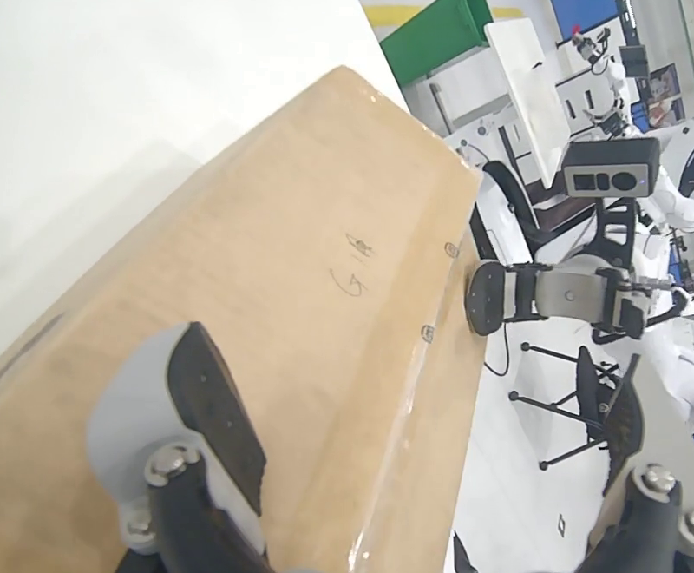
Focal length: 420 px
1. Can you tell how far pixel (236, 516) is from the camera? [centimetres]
8 cm.
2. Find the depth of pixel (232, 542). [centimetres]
7 cm.
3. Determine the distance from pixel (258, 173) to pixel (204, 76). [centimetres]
26 cm.
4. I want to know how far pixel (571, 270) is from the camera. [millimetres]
306 mm.
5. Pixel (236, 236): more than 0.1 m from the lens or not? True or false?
True.
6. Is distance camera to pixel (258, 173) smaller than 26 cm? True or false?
True.
